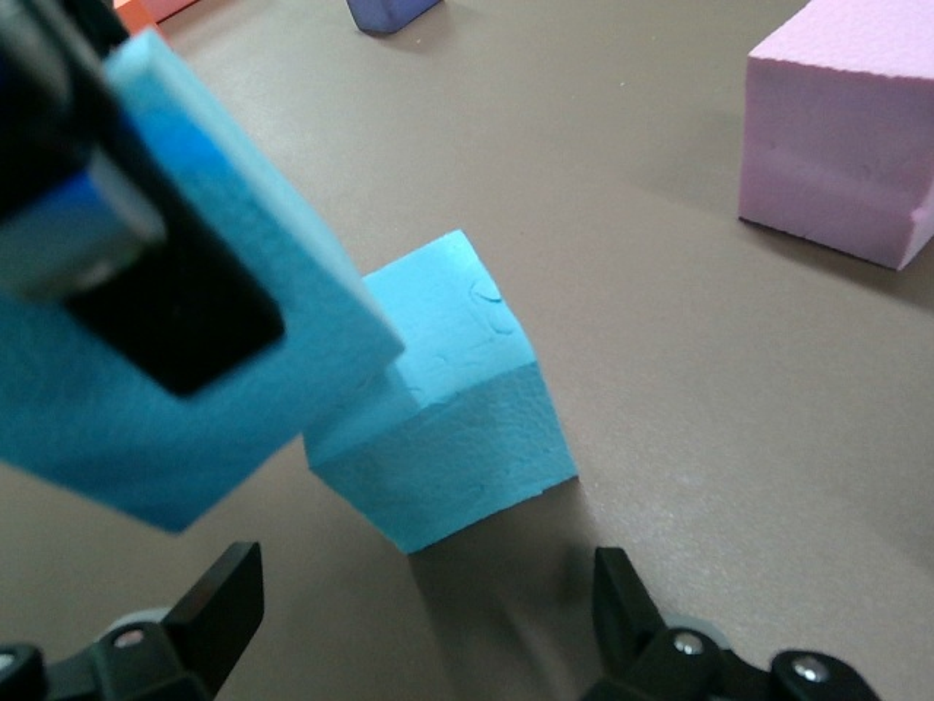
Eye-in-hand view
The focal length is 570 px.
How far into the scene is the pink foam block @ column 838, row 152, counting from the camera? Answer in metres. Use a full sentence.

The distance between the lens and the pink foam block @ column 838, row 152 is 0.173 metres.

